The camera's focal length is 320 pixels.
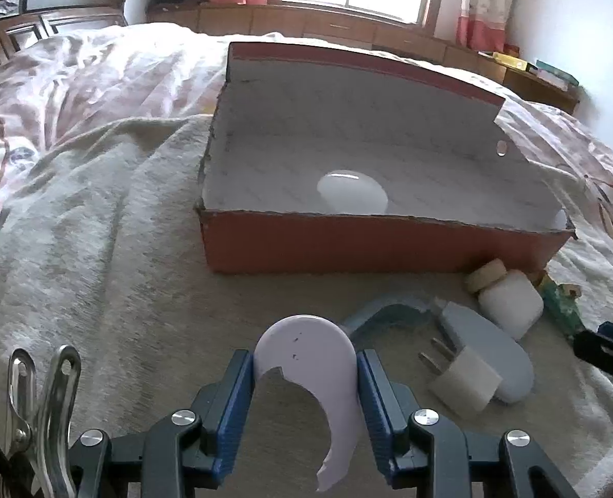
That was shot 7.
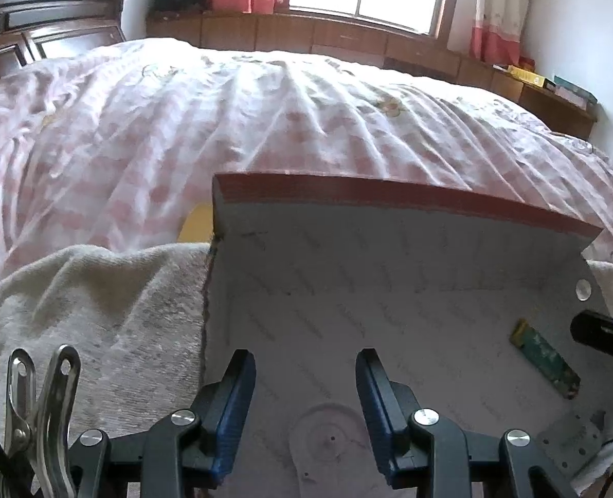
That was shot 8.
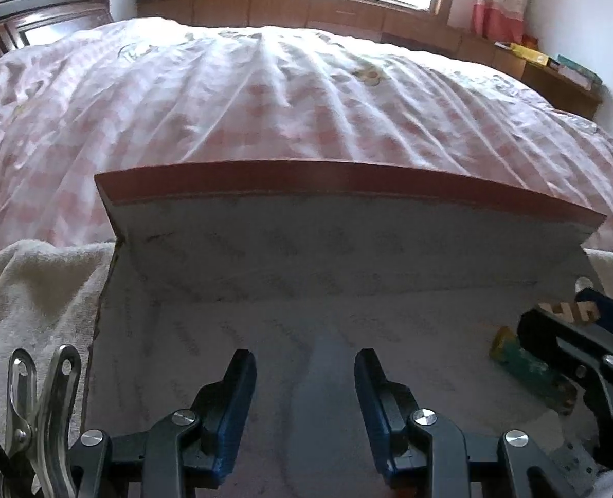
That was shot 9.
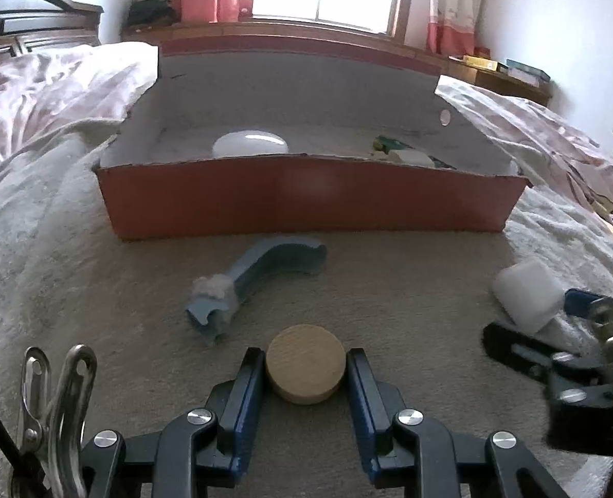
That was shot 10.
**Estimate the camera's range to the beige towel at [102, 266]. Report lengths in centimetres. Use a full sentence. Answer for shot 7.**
Along the camera's viewing axis, the beige towel at [102, 266] is 16.0 cm out.

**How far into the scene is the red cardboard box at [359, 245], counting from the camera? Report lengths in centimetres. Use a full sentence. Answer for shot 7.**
The z-distance from the camera to the red cardboard box at [359, 245] is 16.7 cm.

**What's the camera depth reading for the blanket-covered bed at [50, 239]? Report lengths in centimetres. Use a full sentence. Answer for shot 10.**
The distance between the camera and the blanket-covered bed at [50, 239] comes out to 14.6 cm.

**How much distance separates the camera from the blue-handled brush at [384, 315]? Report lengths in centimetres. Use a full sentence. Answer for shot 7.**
Relative to the camera, the blue-handled brush at [384, 315] sits at a depth of 15.7 cm.

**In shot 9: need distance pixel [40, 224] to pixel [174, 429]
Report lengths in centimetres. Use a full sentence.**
Pixel [40, 224] and pixel [174, 429] sit about 22.3 cm from each other.

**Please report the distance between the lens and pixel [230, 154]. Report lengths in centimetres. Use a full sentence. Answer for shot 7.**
Pixel [230, 154] appears at a camera distance of 25.4 cm.

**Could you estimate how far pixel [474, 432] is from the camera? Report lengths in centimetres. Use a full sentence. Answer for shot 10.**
The camera depth at pixel [474, 432] is 10.8 cm.

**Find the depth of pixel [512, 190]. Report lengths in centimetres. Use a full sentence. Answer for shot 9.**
The z-distance from the camera to pixel [512, 190] is 12.1 cm.

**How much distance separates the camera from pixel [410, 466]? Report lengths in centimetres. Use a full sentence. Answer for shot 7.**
Pixel [410, 466] lies at roughly 5.8 cm from the camera.

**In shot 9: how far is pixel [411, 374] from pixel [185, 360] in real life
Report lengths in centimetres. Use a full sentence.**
distance from pixel [185, 360] to pixel [411, 374] is roughly 11.6 cm

